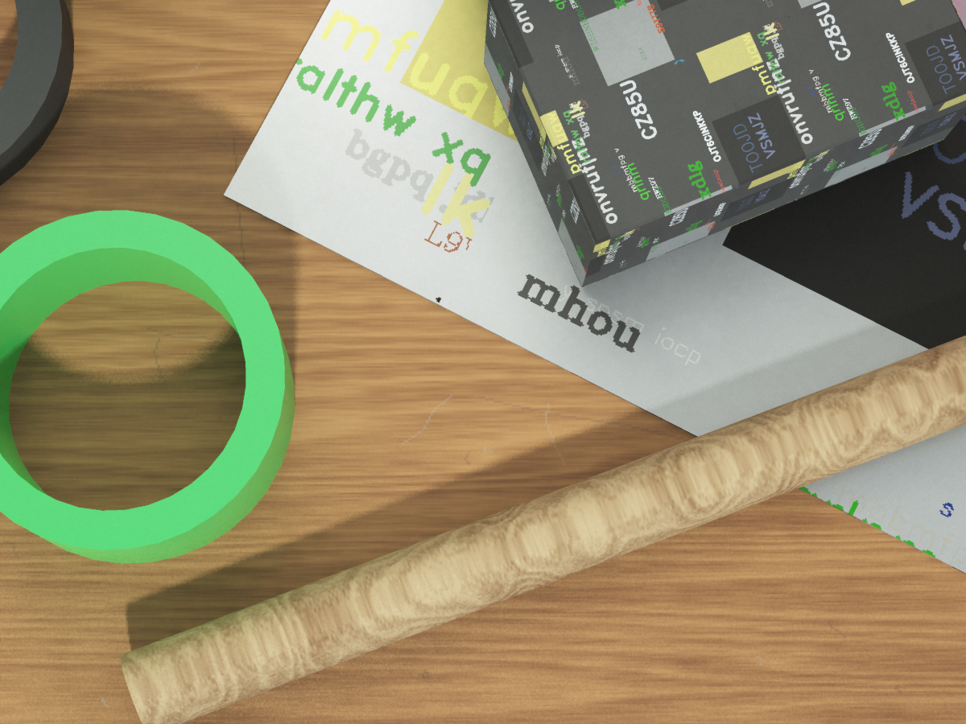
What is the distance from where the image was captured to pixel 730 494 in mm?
686

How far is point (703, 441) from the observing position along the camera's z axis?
692 millimetres

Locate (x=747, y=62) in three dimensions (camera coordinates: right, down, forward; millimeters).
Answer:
(75, -86, 666)

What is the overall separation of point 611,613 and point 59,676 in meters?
0.166

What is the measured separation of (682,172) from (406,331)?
0.353 feet

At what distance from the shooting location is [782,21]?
2.192 ft

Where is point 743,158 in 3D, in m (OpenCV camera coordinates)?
(0.074, -0.058, 0.661)

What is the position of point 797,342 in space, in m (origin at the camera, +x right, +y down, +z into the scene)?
(0.097, -0.006, 0.718)

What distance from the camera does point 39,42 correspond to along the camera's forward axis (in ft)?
2.313

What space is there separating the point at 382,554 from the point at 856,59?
203 mm

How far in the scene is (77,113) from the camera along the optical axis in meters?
0.726

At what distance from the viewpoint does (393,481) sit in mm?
709

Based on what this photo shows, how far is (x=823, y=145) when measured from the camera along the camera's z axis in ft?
2.173

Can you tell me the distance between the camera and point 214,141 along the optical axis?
28.58 inches

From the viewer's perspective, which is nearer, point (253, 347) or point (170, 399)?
point (253, 347)

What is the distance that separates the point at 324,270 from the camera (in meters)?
0.720

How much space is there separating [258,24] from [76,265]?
0.341 feet

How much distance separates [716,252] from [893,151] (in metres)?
0.062

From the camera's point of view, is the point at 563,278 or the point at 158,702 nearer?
the point at 158,702

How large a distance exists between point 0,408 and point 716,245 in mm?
223
